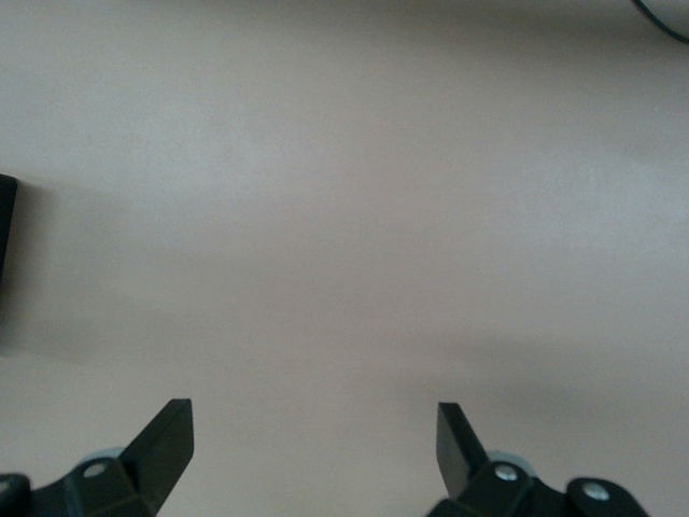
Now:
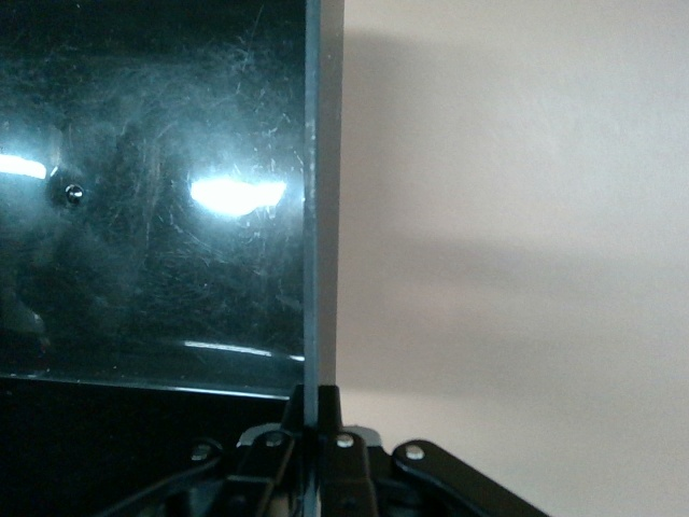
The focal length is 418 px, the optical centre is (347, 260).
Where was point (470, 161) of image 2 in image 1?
[480, 213]
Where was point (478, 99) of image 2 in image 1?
[482, 182]
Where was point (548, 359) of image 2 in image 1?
[533, 325]
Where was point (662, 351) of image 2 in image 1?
[601, 320]
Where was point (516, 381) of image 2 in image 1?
[515, 339]
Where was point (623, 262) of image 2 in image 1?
[571, 267]
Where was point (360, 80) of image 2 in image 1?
[420, 174]
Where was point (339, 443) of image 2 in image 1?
on the gripper
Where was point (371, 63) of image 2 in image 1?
[426, 166]
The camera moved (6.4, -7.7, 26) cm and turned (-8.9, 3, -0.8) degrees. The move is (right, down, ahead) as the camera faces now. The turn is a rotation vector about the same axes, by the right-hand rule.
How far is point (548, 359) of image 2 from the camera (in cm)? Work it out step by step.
Same point in image 1: (533, 325)
Lens distortion: small
Corrected for the turn = (533, 325) rotated by (8.9, -3, 0.8) degrees = (505, 261)
Disparity in y = 261 − 359 = -98 px
Pixels from centre = 261 − 260 = 1 px
Depth = (focal length × move down − pixels from centre × move ahead) ÷ disparity = (418 × (-7.7) − 1 × 26) ÷ (-98) = (-3218.6 − 26) ÷ (-98) = -3244.6 ÷ (-98) = 33.1 cm
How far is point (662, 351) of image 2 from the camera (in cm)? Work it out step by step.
Same point in image 1: (601, 320)
Lens distortion: small
Corrected for the turn = (601, 320) rotated by (8.9, -3, 0.8) degrees = (569, 257)
Disparity in y = 257 − 351 = -94 px
Pixels from centre = 257 − 260 = -3 px
Depth = (focal length × move down − pixels from centre × move ahead) ÷ disparity = (418 × (-7.7) − (-3) × 26) ÷ (-94) = (-3218.6 − (-78)) ÷ (-94) = -3140.6 ÷ (-94) = 33.4 cm
